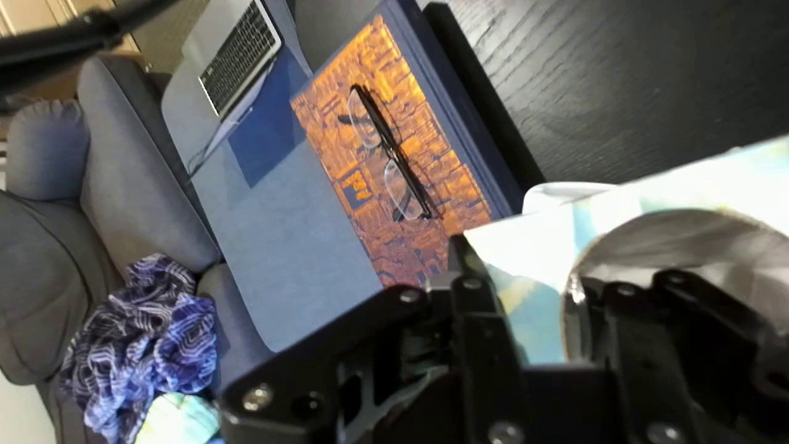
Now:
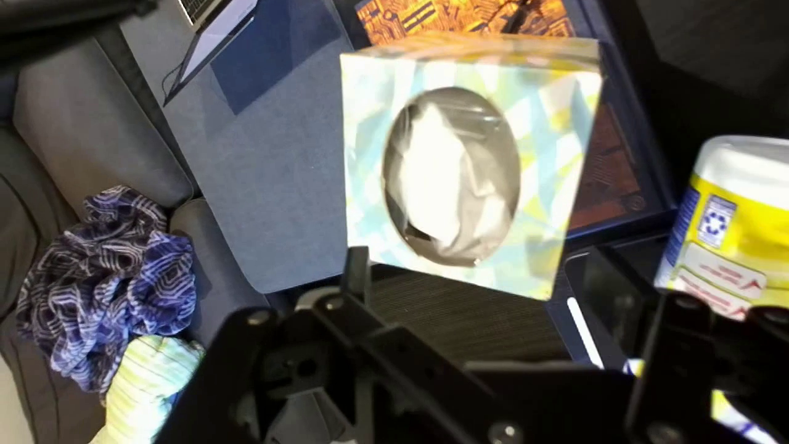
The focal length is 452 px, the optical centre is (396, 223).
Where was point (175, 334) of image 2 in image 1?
[196, 392]
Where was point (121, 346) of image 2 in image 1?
[146, 403]
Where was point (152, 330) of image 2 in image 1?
[174, 387]
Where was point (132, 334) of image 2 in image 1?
[157, 391]
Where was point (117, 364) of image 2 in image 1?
[142, 420]
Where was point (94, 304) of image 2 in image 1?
[125, 361]
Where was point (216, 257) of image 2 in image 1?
[235, 317]
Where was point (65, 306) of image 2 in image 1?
[100, 364]
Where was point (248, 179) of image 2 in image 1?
[261, 244]
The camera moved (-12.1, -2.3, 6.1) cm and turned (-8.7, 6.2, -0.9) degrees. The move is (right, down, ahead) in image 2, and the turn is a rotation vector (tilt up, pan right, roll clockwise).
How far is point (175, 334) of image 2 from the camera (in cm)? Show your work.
In image 1: (196, 392)
Lens distortion: small
Without the rotation = (196, 392) rotated by (8.7, -6.2, 0.9) degrees = (143, 321)
Shift in x = 143 - 175 = -32 px
Pixels from centre = 143 - 396 = -253 px
Depth = (focal length * move right - pixels from centre * move ahead) / shift = (452 * (-12.1) - (-253) * 6.1) / (-32) = (-5469.2 - (-1543.3)) / (-32) = -3925.9 / (-32) = 122.7 cm
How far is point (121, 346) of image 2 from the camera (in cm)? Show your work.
In image 1: (146, 403)
Lens distortion: small
Without the rotation = (146, 403) rotated by (8.7, -6.2, 0.9) degrees = (90, 332)
Shift in x = 90 - 121 = -31 px
Pixels from centre = 90 - 396 = -306 px
Depth = (focal length * move right - pixels from centre * move ahead) / shift = (452 * (-12.1) - (-306) * 6.1) / (-31) = (-5469.2 - (-1866.6)) / (-31) = -3602.6 / (-31) = 116.2 cm
